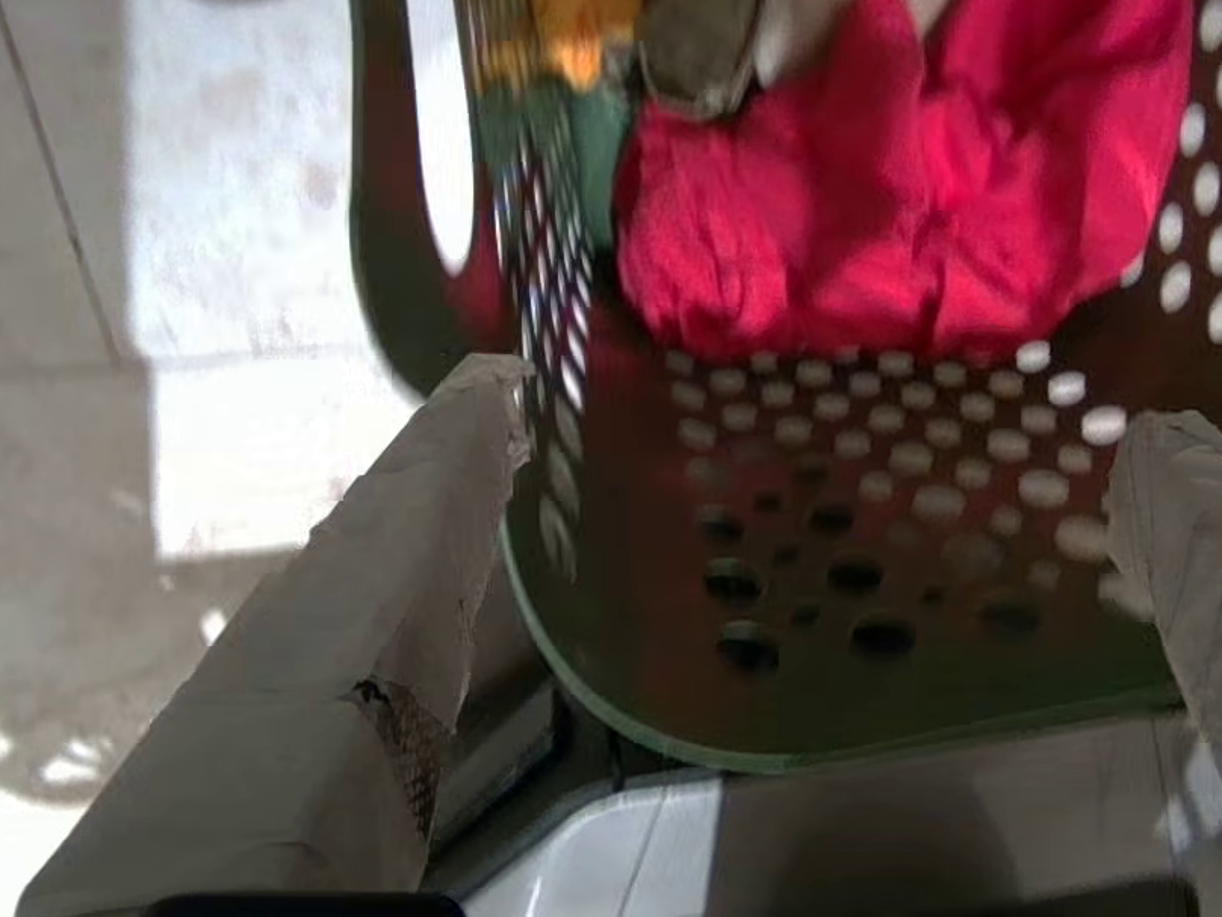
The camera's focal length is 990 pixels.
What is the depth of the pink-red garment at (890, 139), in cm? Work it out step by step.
Real span ≈ 20.4 cm
Opposite edges: (632, 143), (1176, 135)
Span in pixels = √((1176 - 632)² + (143 - 135)²) = 544 px
Distance from the camera = focal length × real span / span in pixels = 990 × 20.4 / 544 = 37.1 cm
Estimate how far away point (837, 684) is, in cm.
26.7
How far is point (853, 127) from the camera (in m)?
0.355
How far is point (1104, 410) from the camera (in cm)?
36.7
